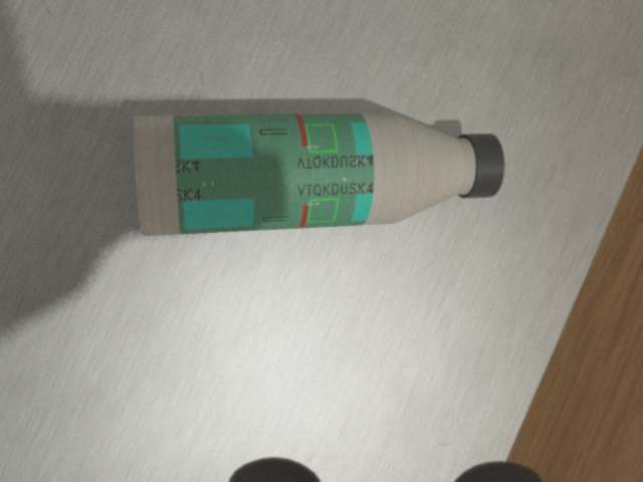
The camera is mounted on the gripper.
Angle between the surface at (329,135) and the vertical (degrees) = 57
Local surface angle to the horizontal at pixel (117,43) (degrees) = 0
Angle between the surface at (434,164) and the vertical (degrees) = 69
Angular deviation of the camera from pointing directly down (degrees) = 13
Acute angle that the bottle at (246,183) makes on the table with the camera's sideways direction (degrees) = 2
